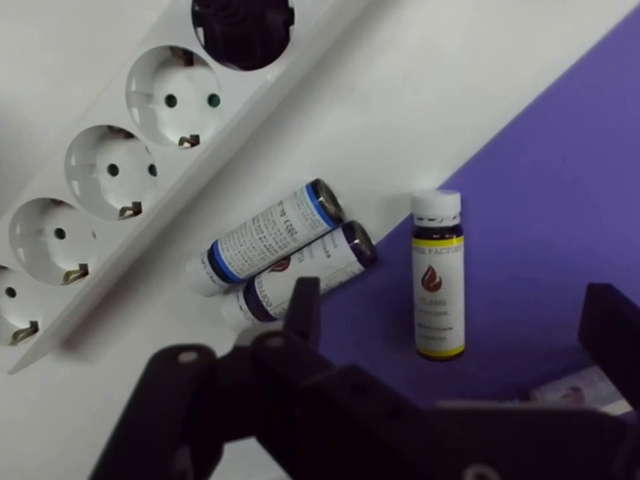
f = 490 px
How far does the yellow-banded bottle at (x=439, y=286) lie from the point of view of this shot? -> 215 mm
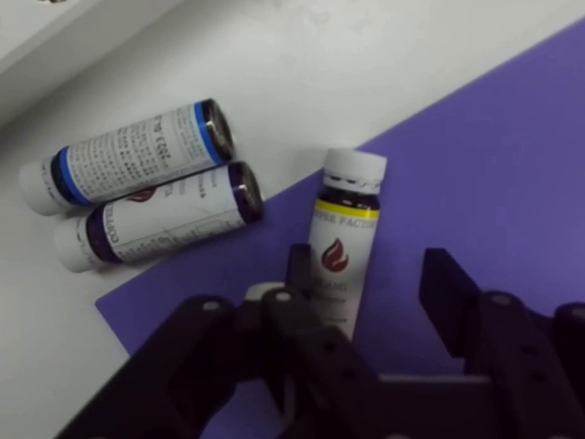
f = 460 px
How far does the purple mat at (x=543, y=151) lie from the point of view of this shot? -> 179 mm
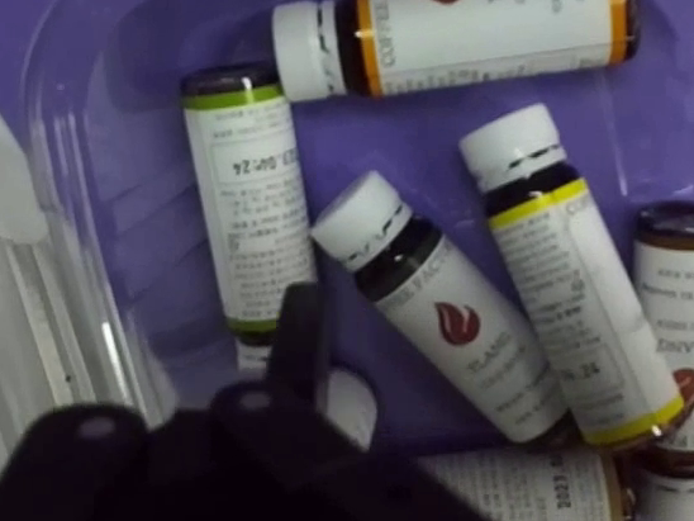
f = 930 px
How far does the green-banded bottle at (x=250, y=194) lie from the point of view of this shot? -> 211 mm
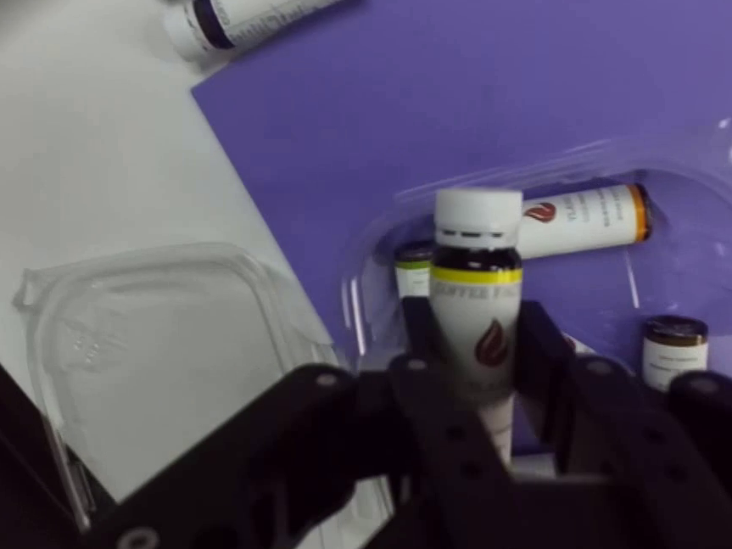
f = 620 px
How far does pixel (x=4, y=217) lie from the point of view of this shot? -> 297 mm
